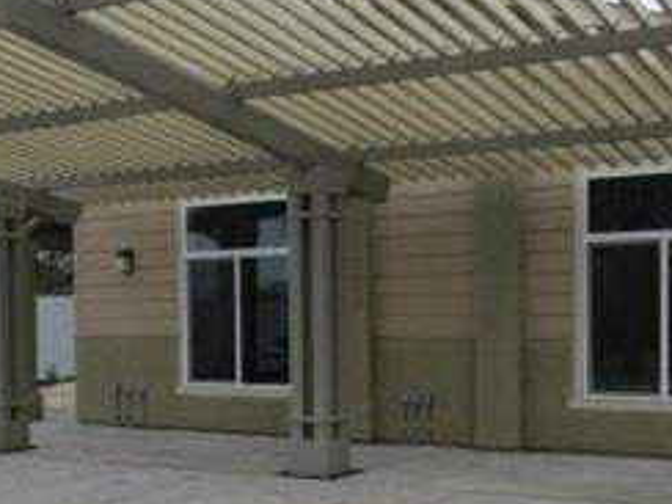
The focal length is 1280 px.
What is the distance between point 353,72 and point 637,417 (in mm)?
4246

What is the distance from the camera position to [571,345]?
1034cm

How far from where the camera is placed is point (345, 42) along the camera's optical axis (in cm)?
715

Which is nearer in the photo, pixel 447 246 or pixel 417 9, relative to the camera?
pixel 417 9

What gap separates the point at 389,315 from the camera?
1127cm

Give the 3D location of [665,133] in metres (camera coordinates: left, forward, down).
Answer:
(-2.00, 7.85, -0.72)

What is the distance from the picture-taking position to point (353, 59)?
742cm

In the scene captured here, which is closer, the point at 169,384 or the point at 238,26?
the point at 238,26

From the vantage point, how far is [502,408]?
1060 cm

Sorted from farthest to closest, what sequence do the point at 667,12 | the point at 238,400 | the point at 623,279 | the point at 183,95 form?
the point at 238,400 → the point at 623,279 → the point at 183,95 → the point at 667,12

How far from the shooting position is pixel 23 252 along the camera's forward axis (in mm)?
11371

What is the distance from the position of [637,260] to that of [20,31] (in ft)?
17.8

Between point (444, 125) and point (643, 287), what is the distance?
2.49 metres

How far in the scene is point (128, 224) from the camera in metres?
12.9

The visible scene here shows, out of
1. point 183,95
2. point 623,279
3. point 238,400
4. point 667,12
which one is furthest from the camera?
point 238,400

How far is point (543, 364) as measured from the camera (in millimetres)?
10465

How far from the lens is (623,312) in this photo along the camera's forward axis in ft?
33.5

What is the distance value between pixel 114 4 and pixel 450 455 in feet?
17.0

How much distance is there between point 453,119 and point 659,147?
1.44 metres

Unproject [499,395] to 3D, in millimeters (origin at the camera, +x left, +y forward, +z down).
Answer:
(-1342, 10608, 1172)

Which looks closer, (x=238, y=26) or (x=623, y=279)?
(x=238, y=26)

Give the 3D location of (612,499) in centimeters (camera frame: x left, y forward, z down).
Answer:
(-172, 808, 154)

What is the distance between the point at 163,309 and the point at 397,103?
16.9ft
